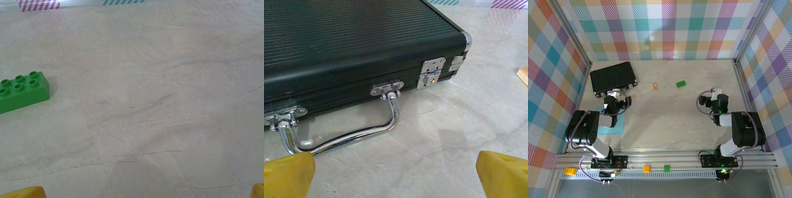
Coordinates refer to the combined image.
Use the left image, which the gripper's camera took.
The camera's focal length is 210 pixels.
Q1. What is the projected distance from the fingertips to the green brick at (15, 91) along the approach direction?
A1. 15.6 centimeters

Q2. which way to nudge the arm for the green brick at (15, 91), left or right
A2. Left

